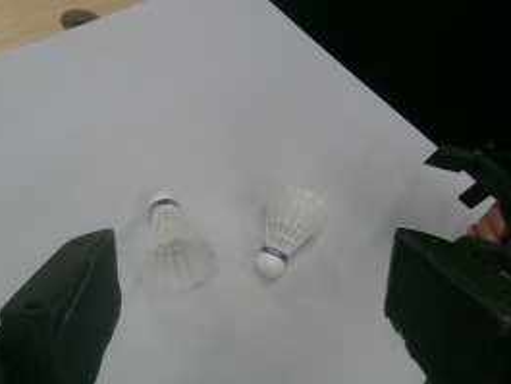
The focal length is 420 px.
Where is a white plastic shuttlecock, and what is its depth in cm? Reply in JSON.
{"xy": [180, 255], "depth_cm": 35.6}
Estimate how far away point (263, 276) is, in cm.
37.8
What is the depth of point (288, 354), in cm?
35.2
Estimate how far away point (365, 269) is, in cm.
42.2
